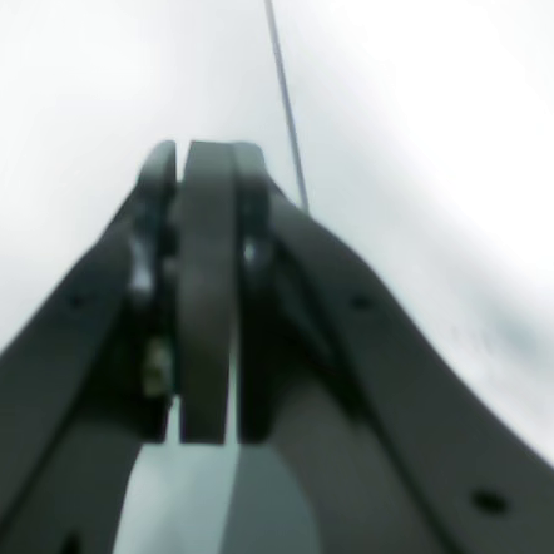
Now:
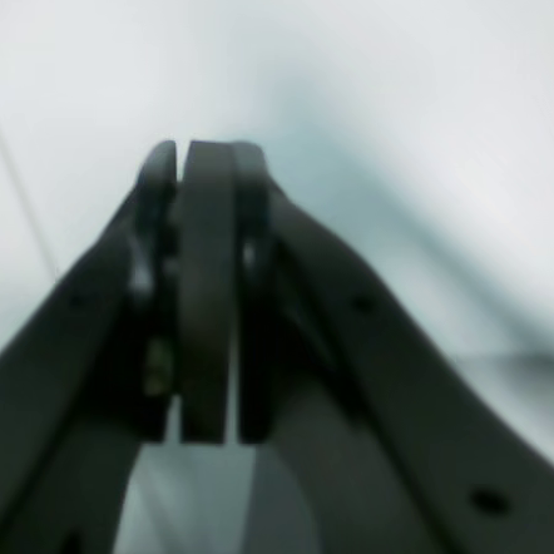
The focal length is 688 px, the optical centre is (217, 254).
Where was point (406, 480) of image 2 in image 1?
on the gripper
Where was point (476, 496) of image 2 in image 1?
on the gripper
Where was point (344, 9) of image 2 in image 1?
out of view
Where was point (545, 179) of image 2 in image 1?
out of view
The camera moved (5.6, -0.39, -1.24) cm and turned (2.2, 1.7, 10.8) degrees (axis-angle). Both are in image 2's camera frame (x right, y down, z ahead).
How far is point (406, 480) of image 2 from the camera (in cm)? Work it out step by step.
Match in image 1: it moves with the camera, so can't triangulate
Estimated depth ~ 6.1 cm
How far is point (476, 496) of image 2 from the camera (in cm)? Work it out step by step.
Match in image 1: it moves with the camera, so can't triangulate
Estimated depth ~ 6.0 cm
